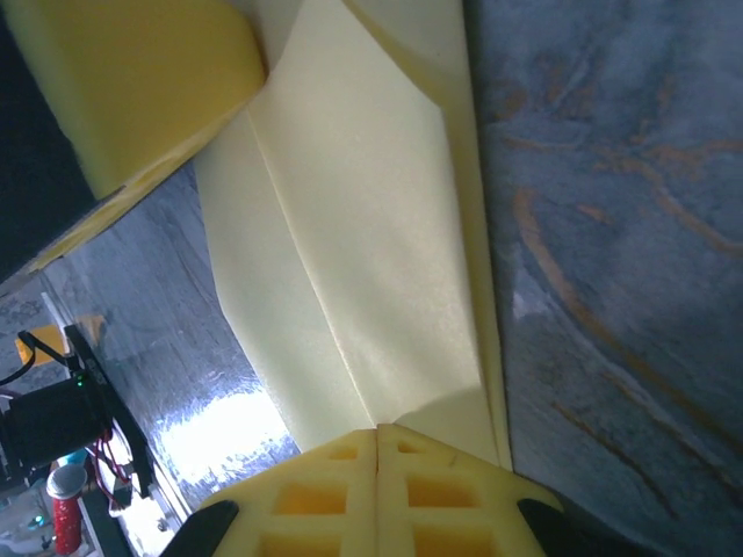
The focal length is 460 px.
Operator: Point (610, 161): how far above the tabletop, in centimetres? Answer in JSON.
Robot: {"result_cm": 0.0}
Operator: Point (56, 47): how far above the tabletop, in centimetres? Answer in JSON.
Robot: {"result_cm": 3.7}
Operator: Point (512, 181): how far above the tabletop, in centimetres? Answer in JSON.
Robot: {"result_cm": 0.0}
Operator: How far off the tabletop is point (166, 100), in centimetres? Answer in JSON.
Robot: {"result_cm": 2.3}
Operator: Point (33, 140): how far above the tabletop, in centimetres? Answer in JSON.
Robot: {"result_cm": 4.2}
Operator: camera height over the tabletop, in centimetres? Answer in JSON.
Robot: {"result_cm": 5.3}
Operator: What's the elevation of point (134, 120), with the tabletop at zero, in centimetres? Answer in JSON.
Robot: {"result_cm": 2.9}
